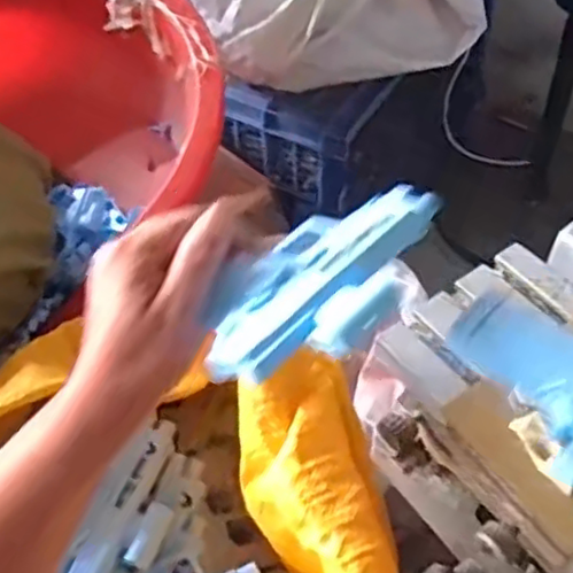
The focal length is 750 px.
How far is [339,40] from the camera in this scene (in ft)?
3.591

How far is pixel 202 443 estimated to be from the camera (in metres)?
0.697

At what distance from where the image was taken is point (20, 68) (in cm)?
132.1

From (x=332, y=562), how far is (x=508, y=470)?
0.138 metres

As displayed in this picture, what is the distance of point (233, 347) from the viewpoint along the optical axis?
1.050 feet

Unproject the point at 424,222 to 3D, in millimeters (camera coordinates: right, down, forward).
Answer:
(70, -33, 378)

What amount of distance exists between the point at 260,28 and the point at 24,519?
33.91 inches

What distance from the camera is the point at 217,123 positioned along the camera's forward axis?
87.7cm

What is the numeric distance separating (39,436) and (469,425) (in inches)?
8.37

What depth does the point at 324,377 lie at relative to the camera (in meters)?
0.536

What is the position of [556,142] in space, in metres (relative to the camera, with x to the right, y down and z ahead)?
(0.551, -0.293, 1.513)

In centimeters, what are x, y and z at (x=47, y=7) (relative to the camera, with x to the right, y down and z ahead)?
(-41.0, -48.0, 127.3)

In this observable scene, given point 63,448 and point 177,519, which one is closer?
point 63,448

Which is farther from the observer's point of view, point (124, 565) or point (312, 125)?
point (312, 125)

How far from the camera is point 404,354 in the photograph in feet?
1.412

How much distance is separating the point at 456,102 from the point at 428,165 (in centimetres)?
15.6

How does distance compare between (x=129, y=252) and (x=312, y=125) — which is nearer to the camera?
(x=129, y=252)

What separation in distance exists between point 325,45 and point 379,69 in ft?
0.350

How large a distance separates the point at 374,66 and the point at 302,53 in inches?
5.08

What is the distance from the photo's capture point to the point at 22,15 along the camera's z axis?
124.5 centimetres

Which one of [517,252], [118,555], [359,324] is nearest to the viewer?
[359,324]

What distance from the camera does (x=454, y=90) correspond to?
5.244ft

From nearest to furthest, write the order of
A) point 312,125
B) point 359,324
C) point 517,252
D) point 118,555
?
point 359,324 < point 517,252 < point 118,555 < point 312,125
